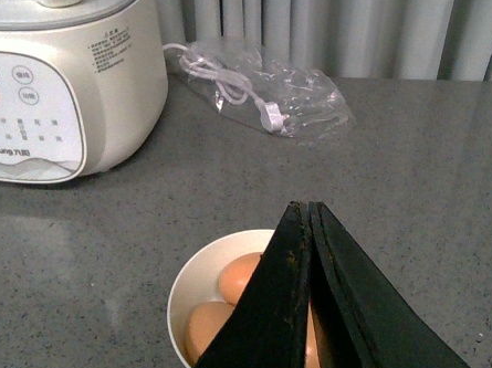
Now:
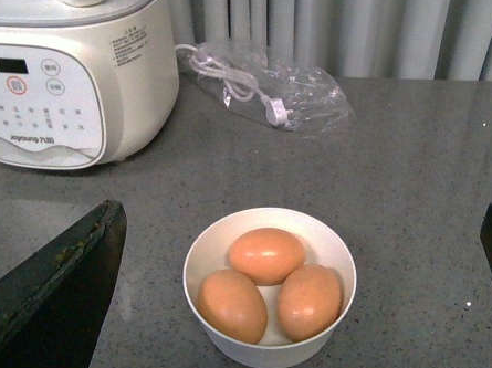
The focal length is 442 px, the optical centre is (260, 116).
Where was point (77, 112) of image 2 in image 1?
[54, 122]
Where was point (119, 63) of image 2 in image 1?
[100, 69]
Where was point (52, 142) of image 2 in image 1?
[28, 154]
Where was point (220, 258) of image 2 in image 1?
[209, 287]
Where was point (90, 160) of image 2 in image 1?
[69, 174]
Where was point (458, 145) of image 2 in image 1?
[464, 152]
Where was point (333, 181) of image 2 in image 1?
[332, 194]
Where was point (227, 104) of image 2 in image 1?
[219, 108]
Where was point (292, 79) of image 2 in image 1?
[288, 81]
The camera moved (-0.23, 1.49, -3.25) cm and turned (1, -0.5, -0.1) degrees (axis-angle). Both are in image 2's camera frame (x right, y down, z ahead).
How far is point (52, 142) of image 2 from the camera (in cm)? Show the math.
Match in image 1: (28, 154)
Lens distortion: small
With the camera's turn undone = (28, 154) rotated by (-1, 0.5, 0.1) degrees = (32, 161)
Parallax in x = 32 − 52 = -20 px
Pixels from centre = 32 − 260 = -228 px
Depth = (focal length × move right − pixels from centre × move ahead) / parallax = (442 × (-0.23) − (-228) × (-3.25)) / (-20) = (-101.66 − 741) / (-20) = -842.66 / (-20) = 42.1 cm
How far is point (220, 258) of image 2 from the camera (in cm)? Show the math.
Match in image 1: (209, 287)
Lens distortion: small
With the camera's turn undone = (209, 287) rotated by (-1, 0.5, 0.1) degrees = (212, 296)
Parallax in y = 296 − 258 = 38 px
Pixels from centre = 296 − 116 = 180 px
Depth = (focal length × move down − pixels from centre × move ahead) / parallax = (442 × 1.49 − 180 × (-3.25)) / 38 = (658.58 − (-585)) / 38 = 1243.58 / 38 = 32.7 cm
